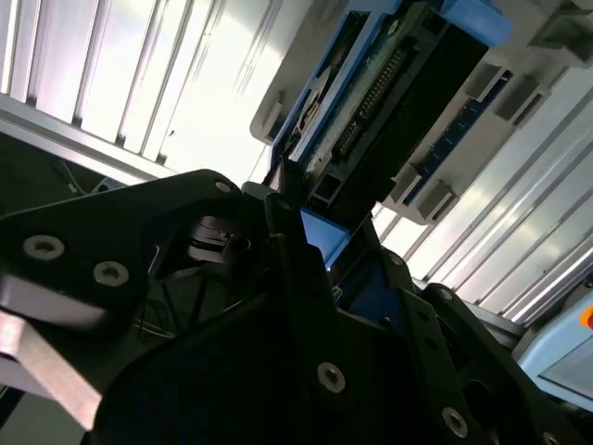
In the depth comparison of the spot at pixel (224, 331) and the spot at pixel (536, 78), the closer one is the spot at pixel (224, 331).
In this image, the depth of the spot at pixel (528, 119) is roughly 0.305 metres.
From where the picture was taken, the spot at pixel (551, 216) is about 0.388 metres away.
